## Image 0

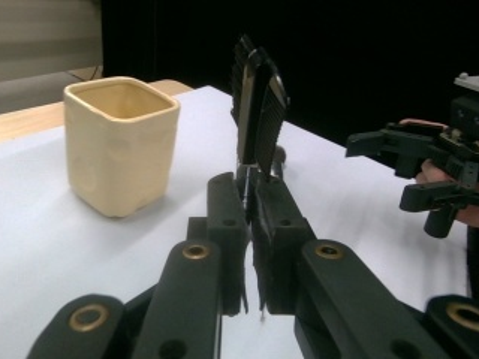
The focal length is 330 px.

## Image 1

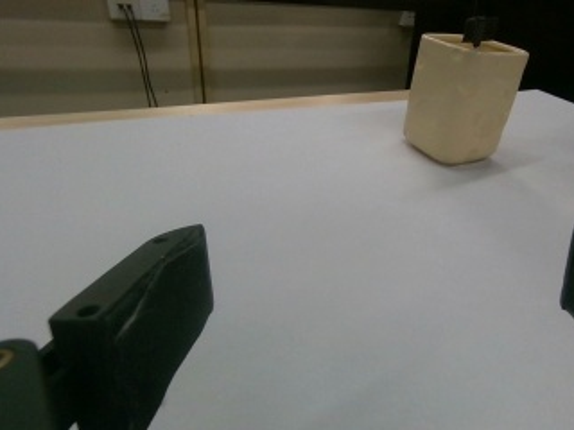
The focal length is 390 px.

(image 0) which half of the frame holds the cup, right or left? Left.
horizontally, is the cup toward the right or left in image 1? Right.
